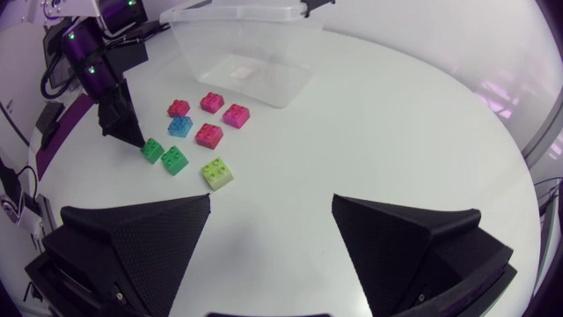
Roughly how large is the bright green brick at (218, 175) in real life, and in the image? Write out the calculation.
True size ≈ 3.4 cm
Edges: (209, 163), (224, 184)
Size in the image = sqrt((224 - 209)^2 + (184 - 163)^2) = 26 px
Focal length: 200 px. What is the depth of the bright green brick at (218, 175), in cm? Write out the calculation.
Distance = focal length * true size / size in the image = 200 * 3.4 / 26 = 26.2 cm
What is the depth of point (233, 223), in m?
0.228
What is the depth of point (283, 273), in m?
0.190
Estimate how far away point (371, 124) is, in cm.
30.9
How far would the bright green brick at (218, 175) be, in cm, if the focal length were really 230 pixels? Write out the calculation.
Distance = focal length * true size / size in the image = 230 * 3.4 / 26 = 30.1 cm
